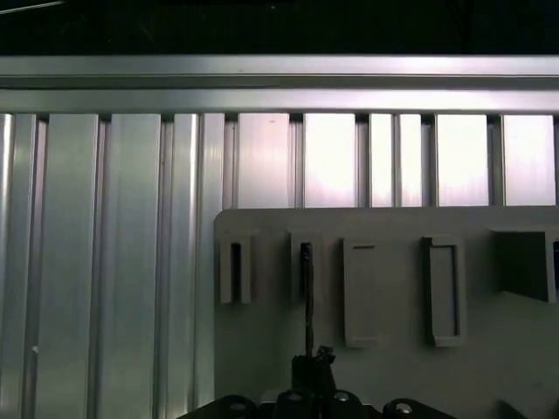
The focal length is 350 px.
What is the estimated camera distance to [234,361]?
7.67 inches

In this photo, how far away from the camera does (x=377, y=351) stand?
194mm

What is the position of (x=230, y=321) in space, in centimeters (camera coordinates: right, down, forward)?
(-2.8, 6.1, 19.5)

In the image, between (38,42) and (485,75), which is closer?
(485,75)

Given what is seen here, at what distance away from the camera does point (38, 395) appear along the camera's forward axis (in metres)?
0.200

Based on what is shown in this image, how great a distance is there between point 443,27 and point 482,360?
1.051m

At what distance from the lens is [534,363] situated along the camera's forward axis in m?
0.194

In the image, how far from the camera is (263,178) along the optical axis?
0.203 metres

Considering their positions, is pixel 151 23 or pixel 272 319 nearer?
pixel 272 319

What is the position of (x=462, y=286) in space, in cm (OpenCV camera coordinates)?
(9.9, 4.0, 18.5)

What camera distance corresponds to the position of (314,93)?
0.670ft

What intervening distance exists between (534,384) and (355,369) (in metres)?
0.101

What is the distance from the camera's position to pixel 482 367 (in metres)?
0.194

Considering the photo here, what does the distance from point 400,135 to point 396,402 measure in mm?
148

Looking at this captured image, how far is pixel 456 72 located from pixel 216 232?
0.171 meters

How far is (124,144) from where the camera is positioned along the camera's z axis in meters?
0.204

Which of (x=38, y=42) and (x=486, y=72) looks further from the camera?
(x=38, y=42)

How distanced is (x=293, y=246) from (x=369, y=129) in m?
0.083

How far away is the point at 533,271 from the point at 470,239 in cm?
3.5

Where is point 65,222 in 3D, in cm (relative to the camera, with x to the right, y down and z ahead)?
(-12.6, 0.5, 20.3)

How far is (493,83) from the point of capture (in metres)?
0.205
